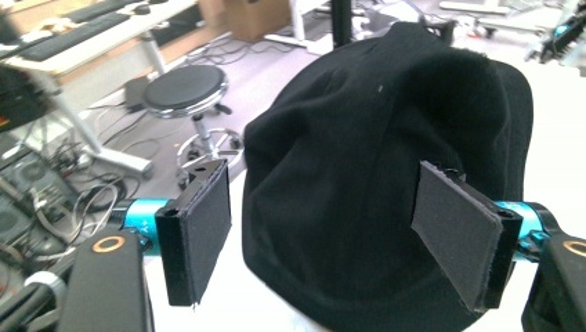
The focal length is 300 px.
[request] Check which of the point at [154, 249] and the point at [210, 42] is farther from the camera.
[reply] point at [210, 42]
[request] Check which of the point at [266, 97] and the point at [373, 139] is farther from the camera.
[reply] point at [266, 97]
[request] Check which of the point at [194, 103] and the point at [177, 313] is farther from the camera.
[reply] point at [194, 103]
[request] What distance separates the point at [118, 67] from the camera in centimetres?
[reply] 156.5
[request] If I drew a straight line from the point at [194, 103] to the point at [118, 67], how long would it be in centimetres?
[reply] 85.6
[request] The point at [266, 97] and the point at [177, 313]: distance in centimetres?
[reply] 158.1
